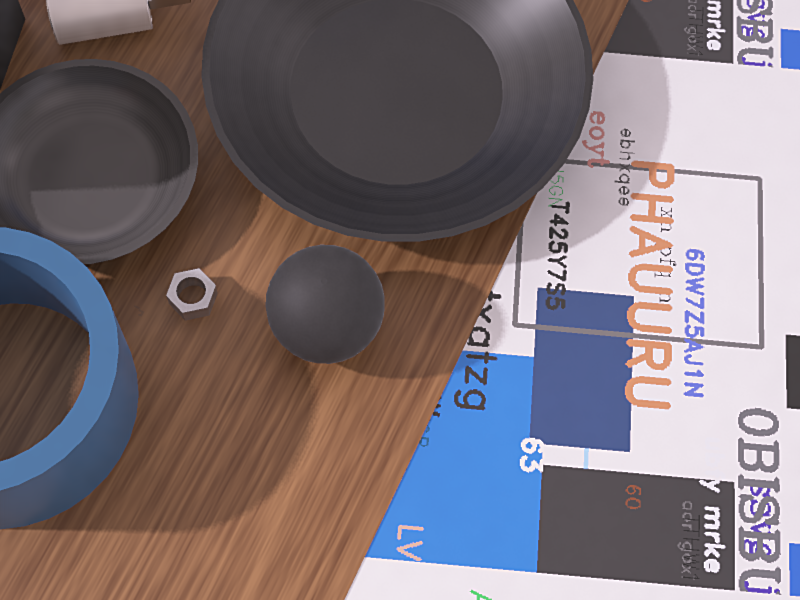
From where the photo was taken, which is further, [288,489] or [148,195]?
[148,195]

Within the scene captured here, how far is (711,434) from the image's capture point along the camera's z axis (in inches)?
20.69

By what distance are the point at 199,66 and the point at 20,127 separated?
2.94 inches

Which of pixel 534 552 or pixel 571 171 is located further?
pixel 571 171

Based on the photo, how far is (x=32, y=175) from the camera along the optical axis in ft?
1.808

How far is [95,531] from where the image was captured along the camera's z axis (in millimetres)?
505

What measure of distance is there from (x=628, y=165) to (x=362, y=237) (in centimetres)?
11.6

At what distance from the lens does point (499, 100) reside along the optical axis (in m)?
0.569

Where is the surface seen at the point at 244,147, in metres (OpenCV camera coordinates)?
(-0.058, -0.057, 0.540)

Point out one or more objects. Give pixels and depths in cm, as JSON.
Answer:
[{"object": "bowl", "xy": [94, 157], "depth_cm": 55.5}, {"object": "plate", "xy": [398, 107], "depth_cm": 56.7}]

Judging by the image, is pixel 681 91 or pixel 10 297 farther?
pixel 681 91

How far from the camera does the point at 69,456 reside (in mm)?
468

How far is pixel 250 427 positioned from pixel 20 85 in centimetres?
16.0

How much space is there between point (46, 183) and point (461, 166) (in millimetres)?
160

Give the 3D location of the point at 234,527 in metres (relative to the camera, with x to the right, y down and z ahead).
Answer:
(-0.058, 0.080, 0.507)

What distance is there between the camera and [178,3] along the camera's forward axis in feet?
1.889

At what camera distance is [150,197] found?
21.60 inches

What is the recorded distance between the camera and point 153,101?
1.820ft
